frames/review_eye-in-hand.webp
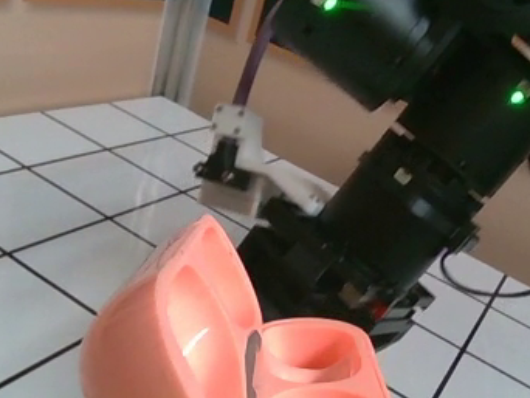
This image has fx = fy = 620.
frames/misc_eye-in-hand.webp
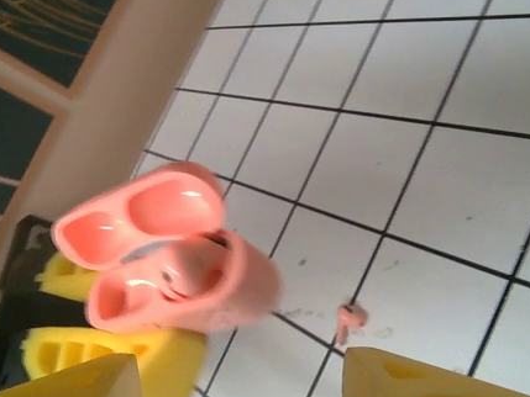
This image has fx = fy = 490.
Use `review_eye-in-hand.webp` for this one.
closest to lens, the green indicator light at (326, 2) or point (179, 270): Point (179, 270)
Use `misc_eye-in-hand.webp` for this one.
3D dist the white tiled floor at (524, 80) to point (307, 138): 19.5 cm
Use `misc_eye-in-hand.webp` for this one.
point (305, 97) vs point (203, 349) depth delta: 37.2 cm
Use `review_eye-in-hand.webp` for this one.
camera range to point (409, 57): 24.8 cm
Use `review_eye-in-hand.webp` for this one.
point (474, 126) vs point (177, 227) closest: Point (474, 126)
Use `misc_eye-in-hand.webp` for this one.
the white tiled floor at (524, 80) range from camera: 37.5 cm
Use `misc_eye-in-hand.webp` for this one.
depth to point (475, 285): 34.1 cm
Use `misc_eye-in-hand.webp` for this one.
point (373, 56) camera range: 48.0 cm
